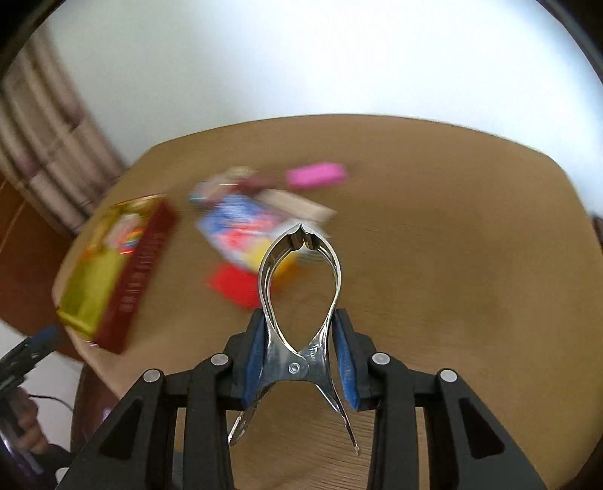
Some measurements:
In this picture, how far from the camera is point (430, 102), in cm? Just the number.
30.7
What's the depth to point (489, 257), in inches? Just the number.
6.7
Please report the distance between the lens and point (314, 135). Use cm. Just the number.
35.6
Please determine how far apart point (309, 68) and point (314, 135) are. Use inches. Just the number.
6.1
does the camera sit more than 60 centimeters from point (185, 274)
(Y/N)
N
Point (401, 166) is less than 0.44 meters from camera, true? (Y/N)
Y
